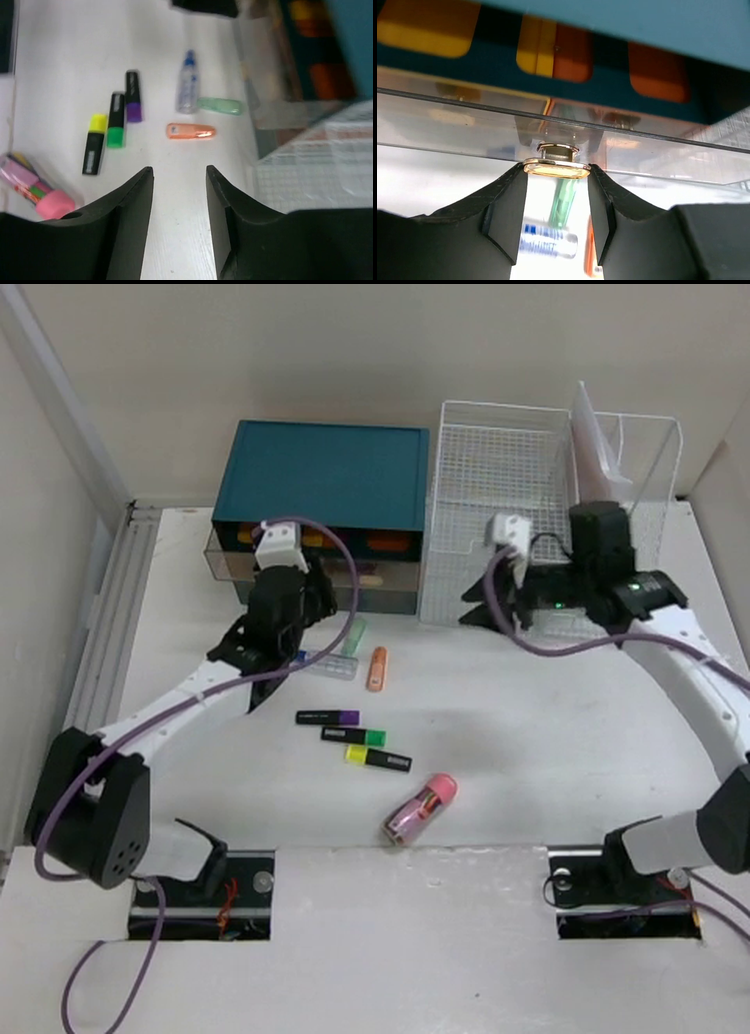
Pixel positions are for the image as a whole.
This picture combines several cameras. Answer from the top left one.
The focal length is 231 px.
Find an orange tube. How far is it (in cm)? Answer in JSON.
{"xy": [190, 131], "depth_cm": 40.2}
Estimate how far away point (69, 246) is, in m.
0.049
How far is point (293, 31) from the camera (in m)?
0.301
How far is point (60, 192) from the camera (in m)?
0.337
